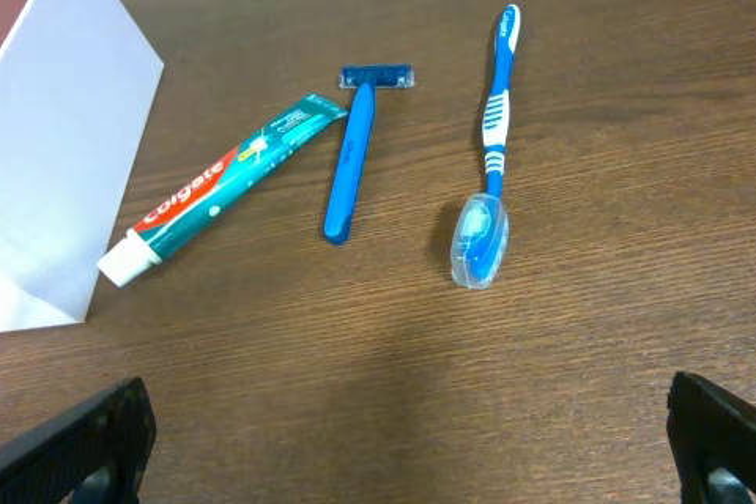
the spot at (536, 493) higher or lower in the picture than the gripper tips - Lower.
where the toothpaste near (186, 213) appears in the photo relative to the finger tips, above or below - Above.
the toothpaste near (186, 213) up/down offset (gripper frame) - Down 29 mm.
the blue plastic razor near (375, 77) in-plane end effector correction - Left 14 mm, up 23 mm.
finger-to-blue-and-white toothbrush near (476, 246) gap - 119 mm.
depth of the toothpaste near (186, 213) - 247 mm.
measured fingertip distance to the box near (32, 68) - 239 mm.
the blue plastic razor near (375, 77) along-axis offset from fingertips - 229 mm.
